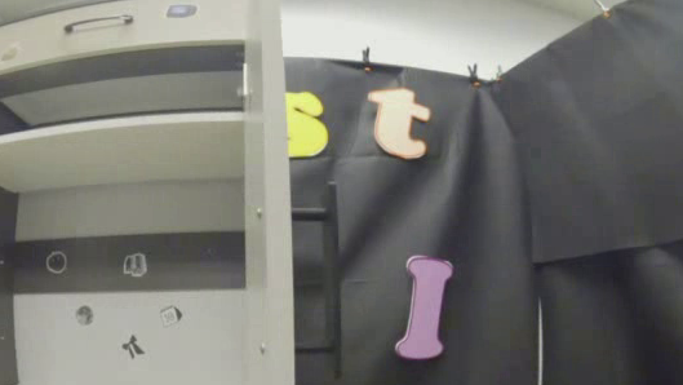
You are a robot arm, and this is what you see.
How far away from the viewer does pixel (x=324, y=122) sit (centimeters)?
~118.5cm.
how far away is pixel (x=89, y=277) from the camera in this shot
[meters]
~0.654m.
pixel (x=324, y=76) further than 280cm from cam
No.
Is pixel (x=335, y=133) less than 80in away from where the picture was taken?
Yes.
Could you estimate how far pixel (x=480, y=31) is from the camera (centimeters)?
~149.0cm.
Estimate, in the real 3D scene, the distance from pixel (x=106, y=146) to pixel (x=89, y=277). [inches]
~12.3in.
